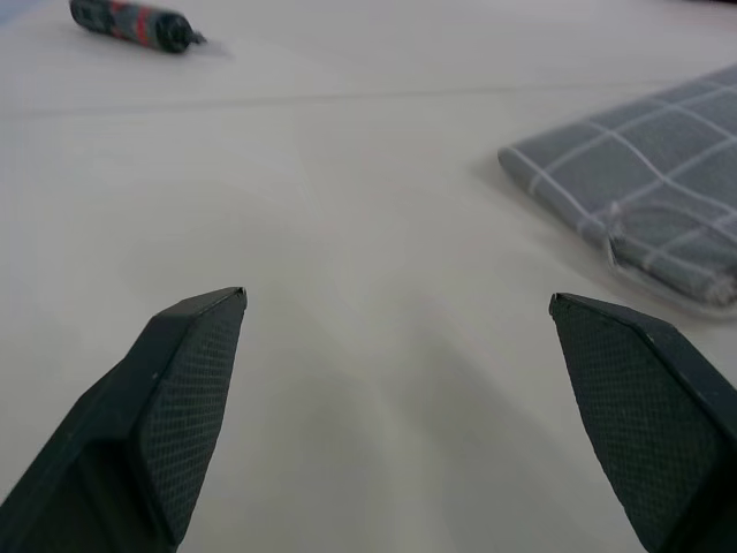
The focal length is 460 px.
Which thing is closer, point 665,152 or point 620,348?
point 620,348

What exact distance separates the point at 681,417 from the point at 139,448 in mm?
72

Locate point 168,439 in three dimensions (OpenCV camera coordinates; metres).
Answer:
(-0.028, 0.023, 0.064)

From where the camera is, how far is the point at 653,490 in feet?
0.22

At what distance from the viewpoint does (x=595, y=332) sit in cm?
8.4

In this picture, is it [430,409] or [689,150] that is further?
[689,150]

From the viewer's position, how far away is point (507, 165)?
223mm

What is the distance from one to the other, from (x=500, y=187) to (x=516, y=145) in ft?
0.08

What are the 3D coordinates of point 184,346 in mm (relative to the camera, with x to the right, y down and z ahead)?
(-28, 10, 69)

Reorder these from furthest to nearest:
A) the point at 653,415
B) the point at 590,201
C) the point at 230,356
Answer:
the point at 590,201, the point at 230,356, the point at 653,415

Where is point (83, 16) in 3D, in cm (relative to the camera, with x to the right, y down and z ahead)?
(-21.3, -19.7, 33.8)

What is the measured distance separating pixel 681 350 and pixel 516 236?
0.14 m

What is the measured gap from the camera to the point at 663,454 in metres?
0.06

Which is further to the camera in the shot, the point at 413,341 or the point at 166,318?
the point at 413,341

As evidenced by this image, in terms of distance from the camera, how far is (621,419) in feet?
0.24

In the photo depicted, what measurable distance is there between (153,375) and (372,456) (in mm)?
74

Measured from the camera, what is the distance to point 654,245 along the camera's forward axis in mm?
172

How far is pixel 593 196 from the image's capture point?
0.20m

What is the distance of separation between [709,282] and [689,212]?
40 millimetres

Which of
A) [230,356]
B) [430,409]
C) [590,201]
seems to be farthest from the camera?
[590,201]

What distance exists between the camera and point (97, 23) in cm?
33.3

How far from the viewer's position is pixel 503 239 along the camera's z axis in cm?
19.6
